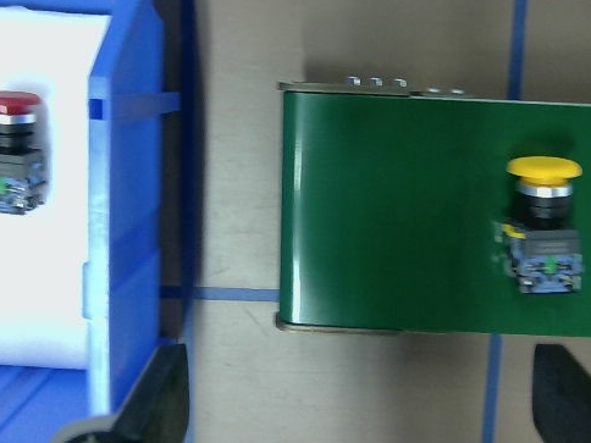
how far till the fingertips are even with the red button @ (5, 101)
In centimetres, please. 20.4 cm
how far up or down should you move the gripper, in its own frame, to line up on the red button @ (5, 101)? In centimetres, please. Up by 6.7 cm
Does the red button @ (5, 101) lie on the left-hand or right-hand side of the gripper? Left
